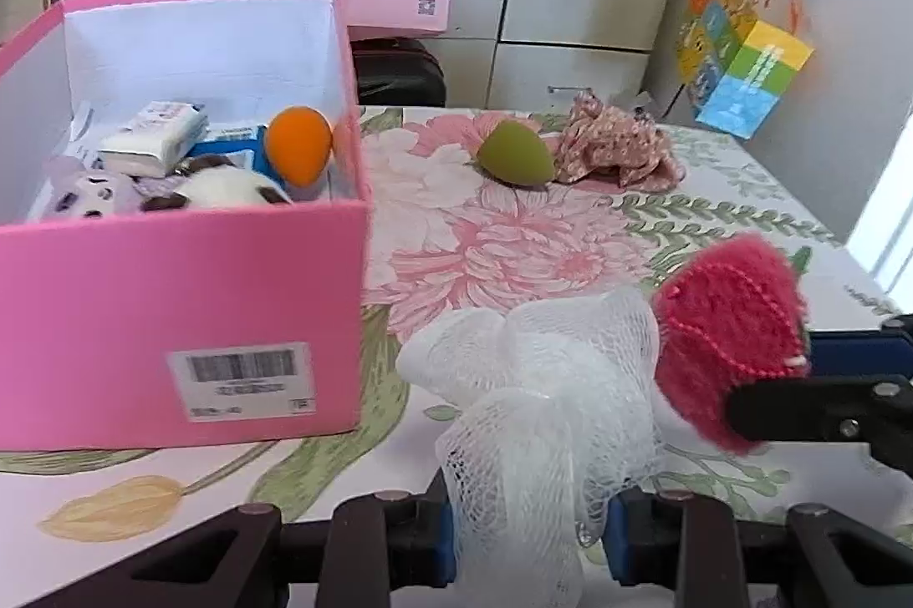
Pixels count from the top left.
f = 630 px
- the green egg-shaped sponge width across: 5.1 centimetres
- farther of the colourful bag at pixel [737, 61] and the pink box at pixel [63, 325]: the colourful bag
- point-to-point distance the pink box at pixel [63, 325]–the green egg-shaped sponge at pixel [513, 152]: 30.3 centimetres
